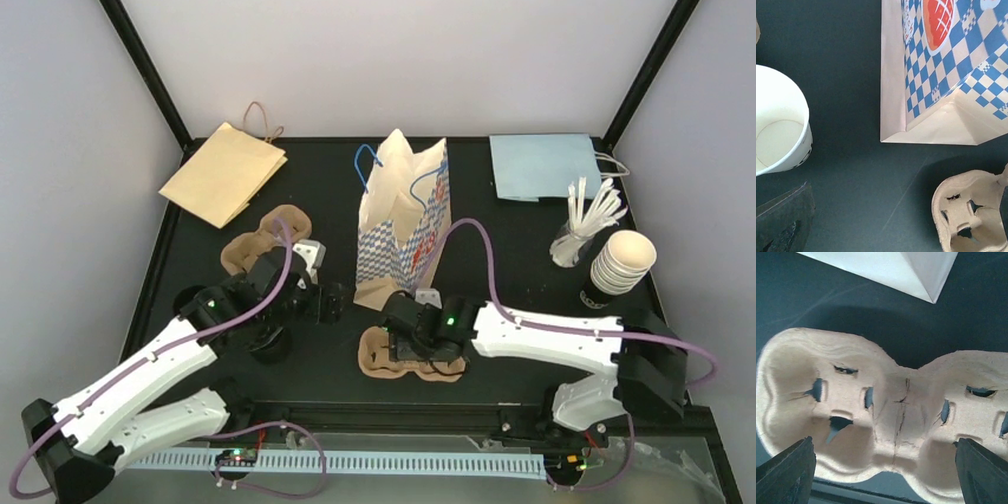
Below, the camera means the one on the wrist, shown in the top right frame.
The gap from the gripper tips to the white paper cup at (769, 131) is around 9 inches.
